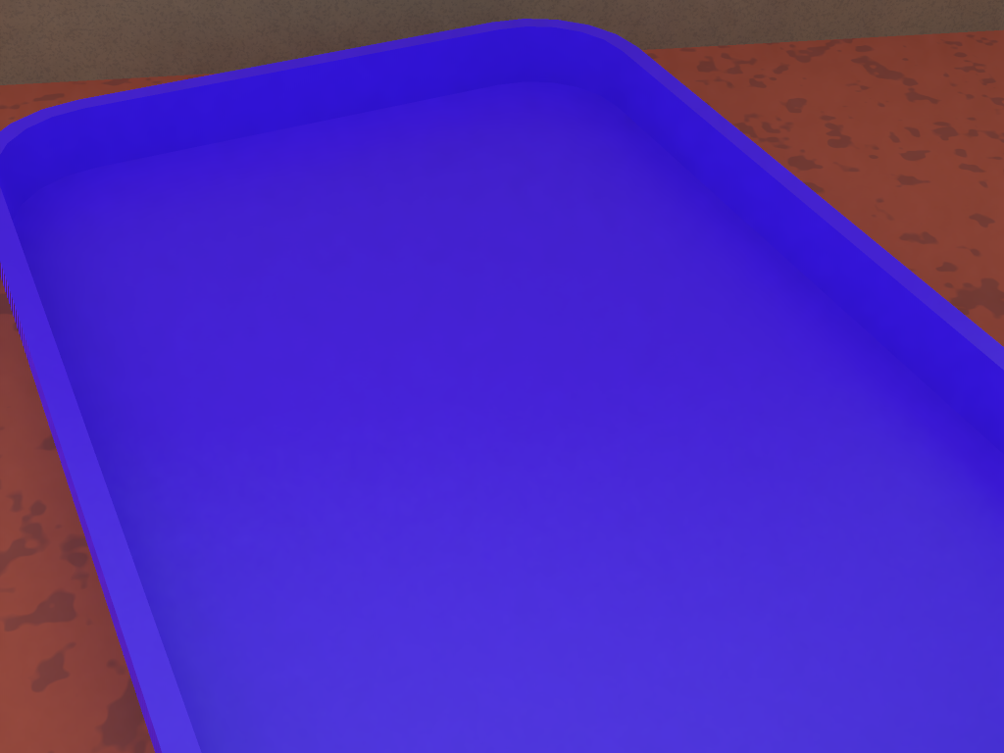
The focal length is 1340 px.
What's the 3D distance pixel (x=1003, y=523) to pixel (x=985, y=84)?
~6.3 inches
What's the depth of pixel (x=414, y=475) in this frame?
~8.5 inches
If I'm looking through this camera, how far away is pixel (x=942, y=523)?
~8.3 inches
What's the distance to pixel (x=820, y=125) from the camera position?
~12.4 inches
